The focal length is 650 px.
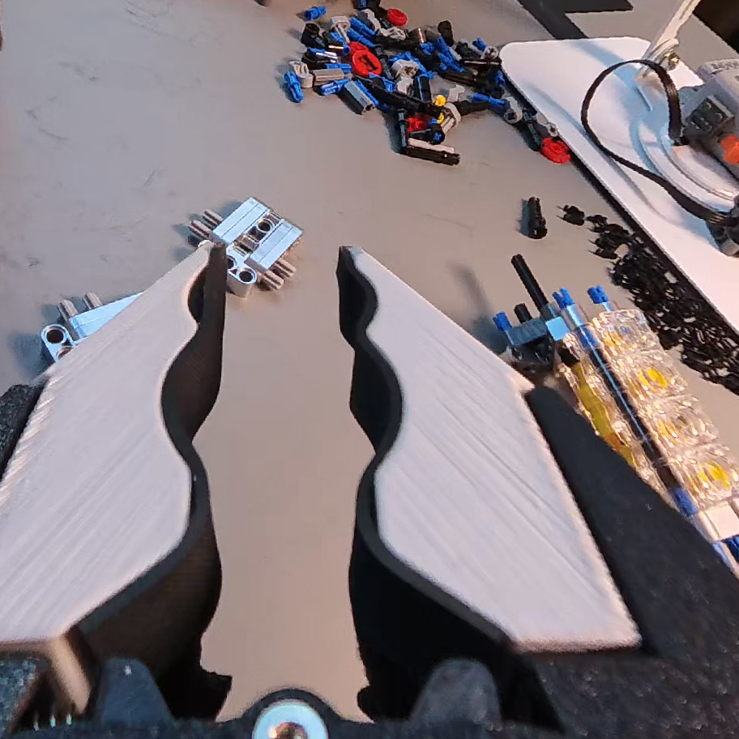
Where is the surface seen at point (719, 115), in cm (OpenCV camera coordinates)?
(17.8, -13.5, 35.7)

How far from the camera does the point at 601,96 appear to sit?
1.264 ft

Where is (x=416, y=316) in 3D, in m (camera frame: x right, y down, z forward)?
(0.007, -0.010, 0.113)

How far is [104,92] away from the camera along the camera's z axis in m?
0.246

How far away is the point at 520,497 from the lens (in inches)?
3.26

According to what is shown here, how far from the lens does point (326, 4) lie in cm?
34.0

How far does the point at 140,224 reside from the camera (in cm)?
22.1

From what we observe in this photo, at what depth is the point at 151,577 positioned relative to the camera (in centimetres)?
6.8

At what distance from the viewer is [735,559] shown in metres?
0.221

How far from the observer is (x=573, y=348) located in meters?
0.233

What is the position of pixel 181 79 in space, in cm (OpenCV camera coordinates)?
(-8.3, -12.7, 26.7)

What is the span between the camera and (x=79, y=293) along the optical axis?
198mm
